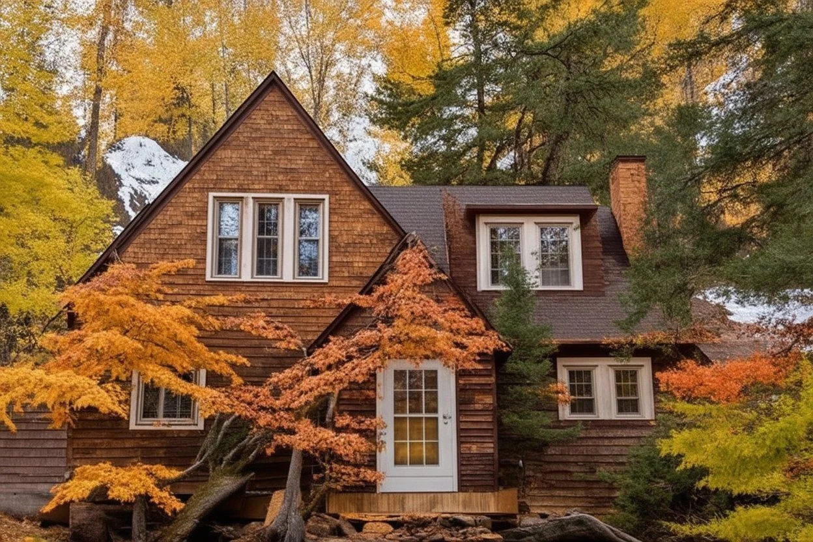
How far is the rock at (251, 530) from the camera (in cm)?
1133.6
